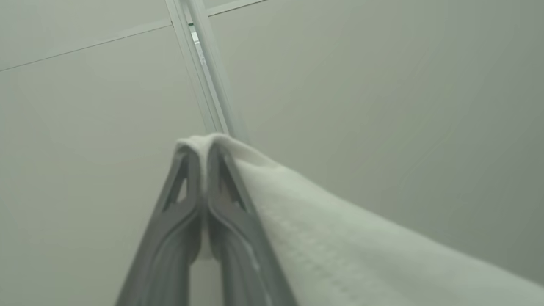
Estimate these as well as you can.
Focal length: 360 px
### Point x=404, y=39 is how far from the camera?
roughly 57.1cm

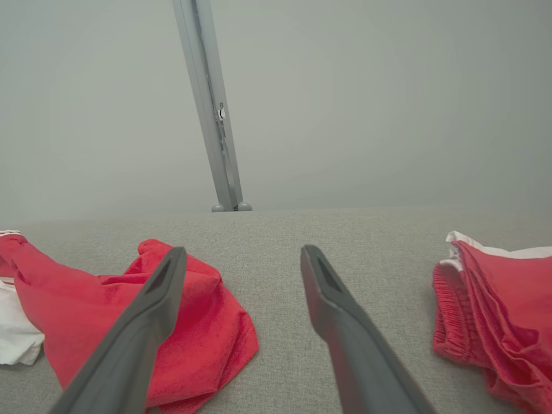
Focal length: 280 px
### Point x=531, y=186 is how far from the camera?
roughly 68.0cm

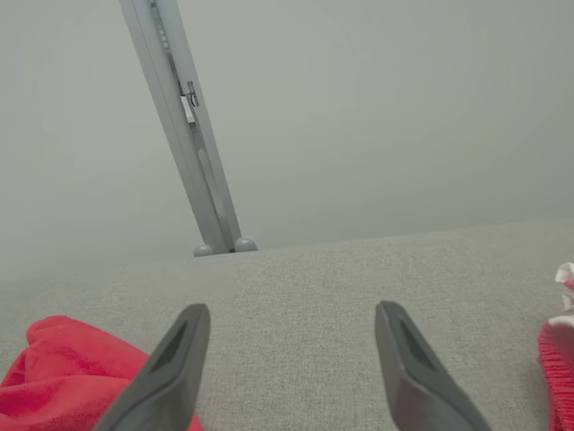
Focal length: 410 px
### Point x=167, y=78 is how far from the camera?
roughly 64.3cm

